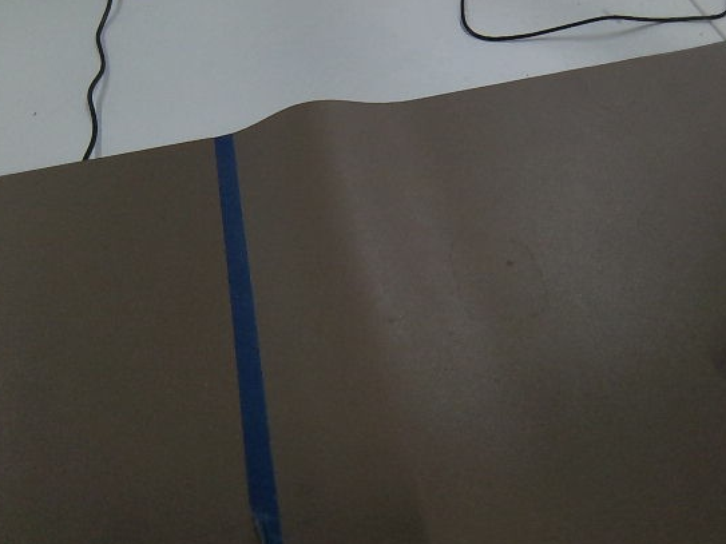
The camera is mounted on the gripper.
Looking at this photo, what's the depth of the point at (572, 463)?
Approximately 9 inches.
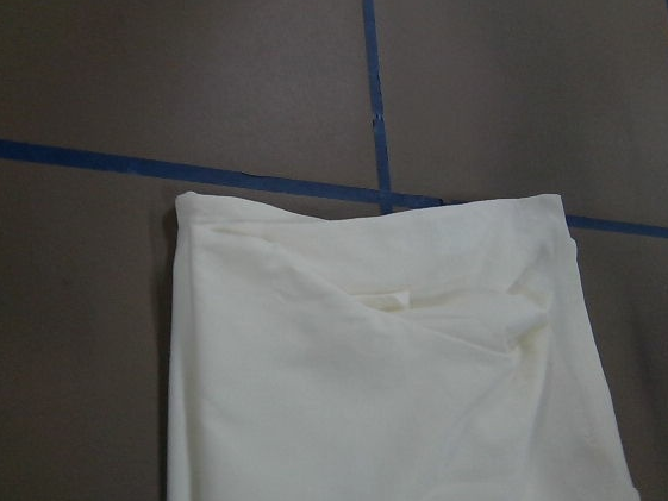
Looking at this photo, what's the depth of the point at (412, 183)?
Approximately 16 inches.
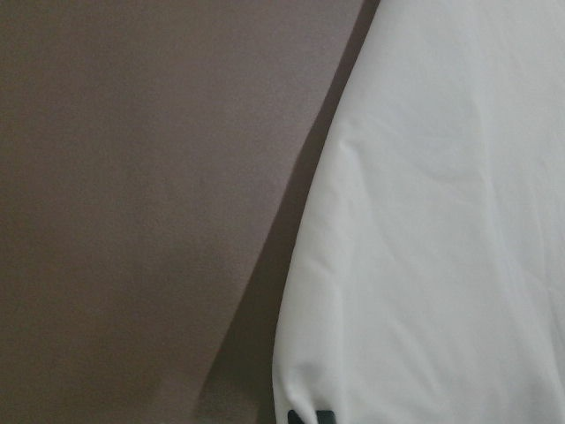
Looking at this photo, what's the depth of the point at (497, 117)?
Approximately 10 inches.
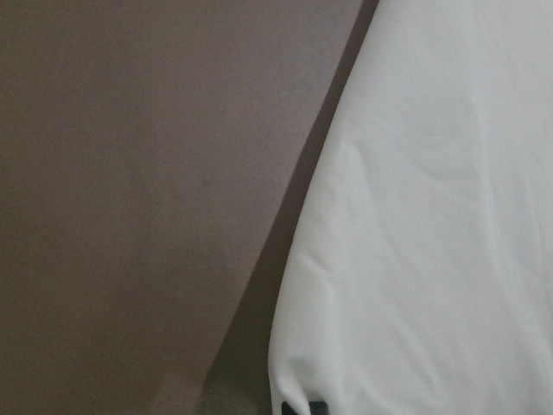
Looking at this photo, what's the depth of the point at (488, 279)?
Approximately 9 inches.
